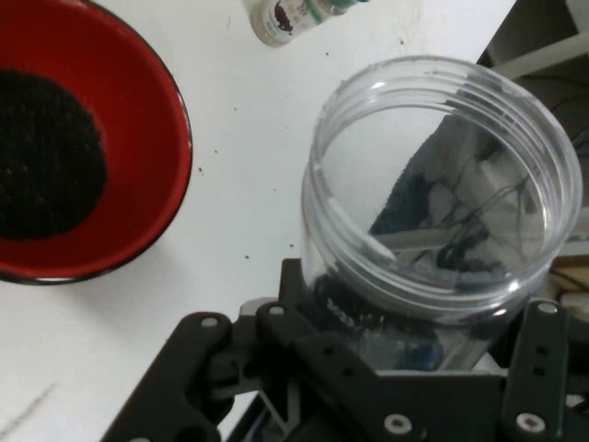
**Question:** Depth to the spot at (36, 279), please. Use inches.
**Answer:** 10.6 in

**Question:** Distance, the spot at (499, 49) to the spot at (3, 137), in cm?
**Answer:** 120.5 cm

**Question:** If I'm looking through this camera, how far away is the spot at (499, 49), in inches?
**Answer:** 50.3 in

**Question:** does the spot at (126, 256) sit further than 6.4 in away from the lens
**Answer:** yes

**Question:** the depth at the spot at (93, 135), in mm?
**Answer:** 344 mm

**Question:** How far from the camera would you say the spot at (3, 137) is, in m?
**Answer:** 0.307 m

